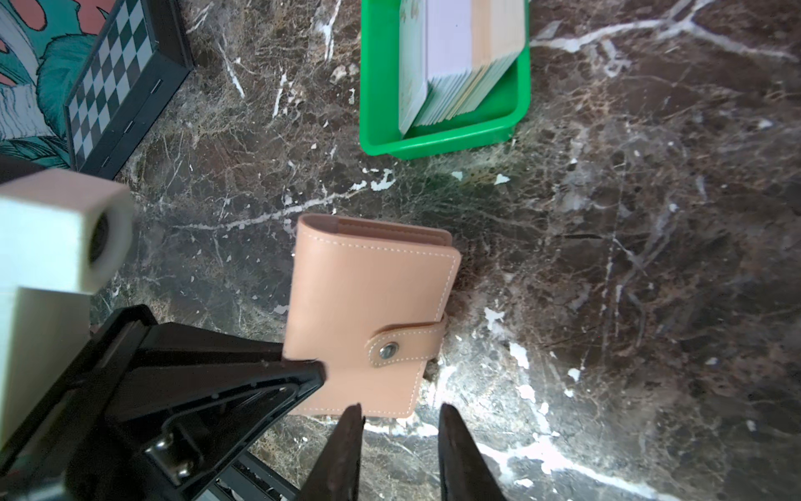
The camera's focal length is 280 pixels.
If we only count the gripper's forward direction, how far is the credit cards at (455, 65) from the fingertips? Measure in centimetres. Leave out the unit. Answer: 11
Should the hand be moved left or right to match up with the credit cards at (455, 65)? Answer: right
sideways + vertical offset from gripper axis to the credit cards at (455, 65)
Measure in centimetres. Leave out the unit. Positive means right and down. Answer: [3, -11]
